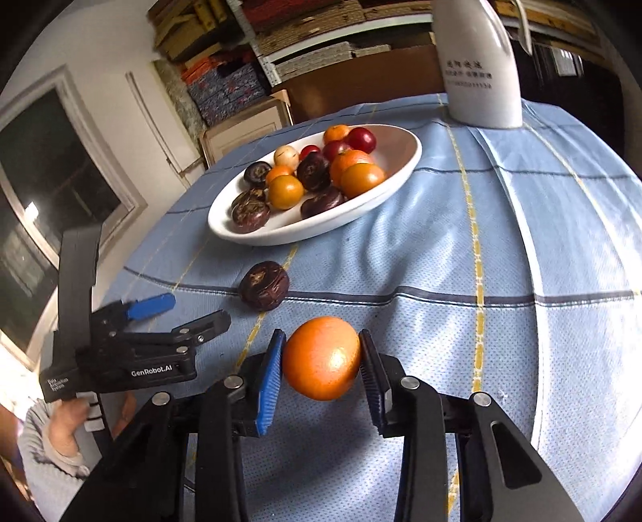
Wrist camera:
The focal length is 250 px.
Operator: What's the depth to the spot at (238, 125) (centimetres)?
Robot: In this image, the depth of the spot at (238, 125) is roughly 114cm.
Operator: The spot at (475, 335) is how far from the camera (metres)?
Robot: The estimated depth of the spot at (475, 335) from the camera is 0.12m.
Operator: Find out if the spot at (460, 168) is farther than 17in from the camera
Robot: No.
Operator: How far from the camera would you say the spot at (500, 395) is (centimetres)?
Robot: The camera sees the spot at (500, 395) at a depth of 9cm.
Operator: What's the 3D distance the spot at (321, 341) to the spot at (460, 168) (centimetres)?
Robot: Measured in 3D, the distance from the spot at (321, 341) to the spot at (460, 168) is 24cm.
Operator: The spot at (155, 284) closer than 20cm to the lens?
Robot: No.
